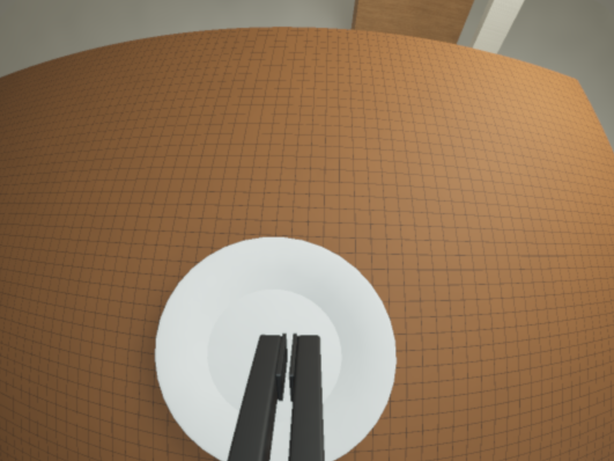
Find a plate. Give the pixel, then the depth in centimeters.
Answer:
(273, 302), 28.7 centimeters

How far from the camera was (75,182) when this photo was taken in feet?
1.12

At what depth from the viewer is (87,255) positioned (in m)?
0.31

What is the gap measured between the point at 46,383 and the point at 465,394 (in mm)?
429

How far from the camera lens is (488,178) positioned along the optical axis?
34.3 cm

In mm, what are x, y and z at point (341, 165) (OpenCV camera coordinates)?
(37, -70, 346)

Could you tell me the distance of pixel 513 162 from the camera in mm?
354

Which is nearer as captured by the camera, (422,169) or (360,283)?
(360,283)

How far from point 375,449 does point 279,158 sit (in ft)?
1.00

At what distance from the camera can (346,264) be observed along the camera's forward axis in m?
0.28

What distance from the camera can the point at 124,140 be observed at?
363 millimetres

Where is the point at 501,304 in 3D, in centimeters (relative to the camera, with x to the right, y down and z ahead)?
(19.6, 7.5, 28.7)

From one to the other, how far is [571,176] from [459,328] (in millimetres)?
289

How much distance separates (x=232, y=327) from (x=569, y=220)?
0.41m

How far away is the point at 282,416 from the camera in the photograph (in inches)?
9.80

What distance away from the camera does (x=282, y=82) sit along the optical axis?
39.5 cm

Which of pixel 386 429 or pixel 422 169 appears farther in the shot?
pixel 422 169

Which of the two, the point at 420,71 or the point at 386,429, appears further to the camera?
the point at 420,71
